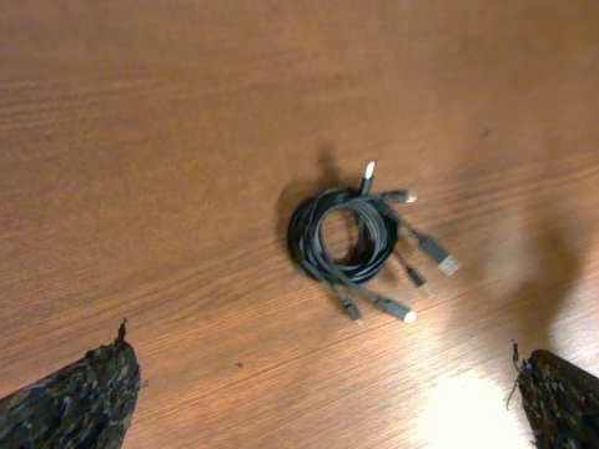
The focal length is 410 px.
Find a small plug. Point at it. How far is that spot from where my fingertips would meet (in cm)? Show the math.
Where the fingertips would meet: pixel (335, 368), depth ≈ 9.5 cm
Small plug: pixel (439, 255), depth ≈ 34.9 cm
Forward = object depth - fingertip depth = 34.9 - 9.5 = 25.4 cm
Right of the fingertips ≈ 8.7 cm
Down from the fingertips ≈ -0.8 cm
Straight-line distance = √(forward² + right² + down²) = √(25.4² + 8.7² + (-0.8)²) = 26.9 cm
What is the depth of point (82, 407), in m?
0.07
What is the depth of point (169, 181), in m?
0.32
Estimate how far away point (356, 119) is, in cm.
37.1
